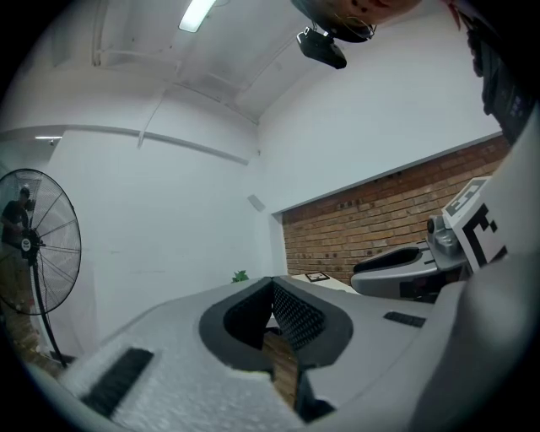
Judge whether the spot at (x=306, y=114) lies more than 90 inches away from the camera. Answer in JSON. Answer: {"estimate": false}
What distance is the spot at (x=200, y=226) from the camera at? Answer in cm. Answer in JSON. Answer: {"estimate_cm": 108.5}
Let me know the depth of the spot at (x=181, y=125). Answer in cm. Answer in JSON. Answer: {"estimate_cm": 106.1}
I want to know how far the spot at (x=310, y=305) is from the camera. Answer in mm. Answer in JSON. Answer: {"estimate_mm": 60}
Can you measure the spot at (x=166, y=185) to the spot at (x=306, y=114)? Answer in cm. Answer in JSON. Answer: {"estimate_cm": 161.6}
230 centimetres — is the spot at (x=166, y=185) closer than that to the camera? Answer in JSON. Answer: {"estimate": true}
